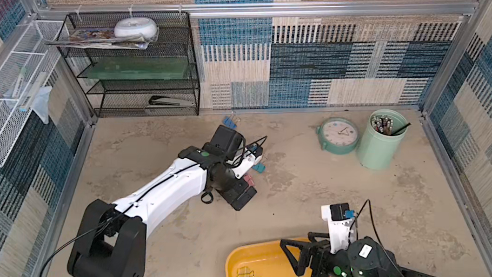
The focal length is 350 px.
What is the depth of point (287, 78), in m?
1.17
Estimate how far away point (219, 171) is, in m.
0.68
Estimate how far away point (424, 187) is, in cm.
103.1
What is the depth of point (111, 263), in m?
0.48
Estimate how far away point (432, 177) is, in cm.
106.3
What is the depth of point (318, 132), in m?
1.14
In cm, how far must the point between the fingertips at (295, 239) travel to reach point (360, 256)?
20.1
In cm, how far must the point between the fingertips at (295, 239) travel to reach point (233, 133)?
26.1
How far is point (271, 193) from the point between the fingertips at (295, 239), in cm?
27.7
